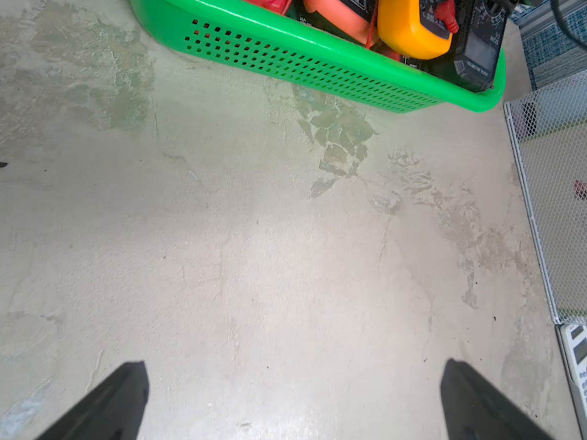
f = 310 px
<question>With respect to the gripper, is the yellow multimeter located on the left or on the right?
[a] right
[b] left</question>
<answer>a</answer>
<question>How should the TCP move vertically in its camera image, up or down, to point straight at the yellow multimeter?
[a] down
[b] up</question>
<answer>b</answer>
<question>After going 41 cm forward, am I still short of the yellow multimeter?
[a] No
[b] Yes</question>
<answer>a</answer>
